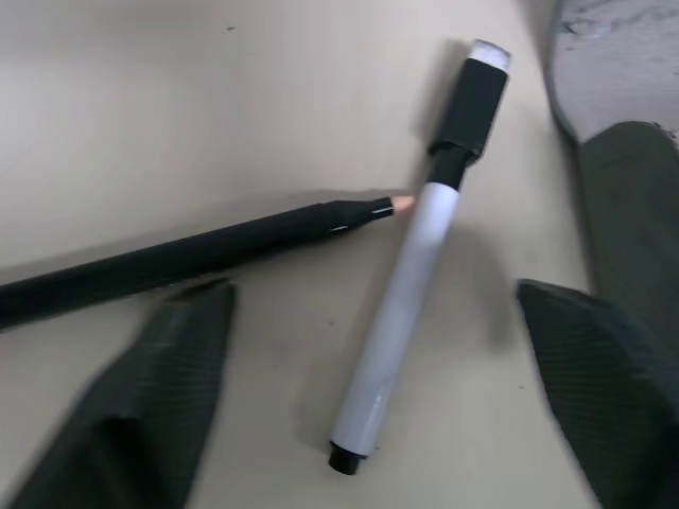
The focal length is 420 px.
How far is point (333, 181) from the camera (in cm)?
11.4
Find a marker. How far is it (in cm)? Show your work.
Pixel: (458, 145)
Opposite edges: (338, 471), (495, 45)
Size in the image = sqrt((495 - 338)**2 + (471 - 45)**2) = 454 px
True size ~ 12.2 cm
Distance = focal length * true size / size in the image = 420 * 12.2 / 454 = 11.3 cm
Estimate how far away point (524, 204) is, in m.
0.118
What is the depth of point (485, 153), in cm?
12.1
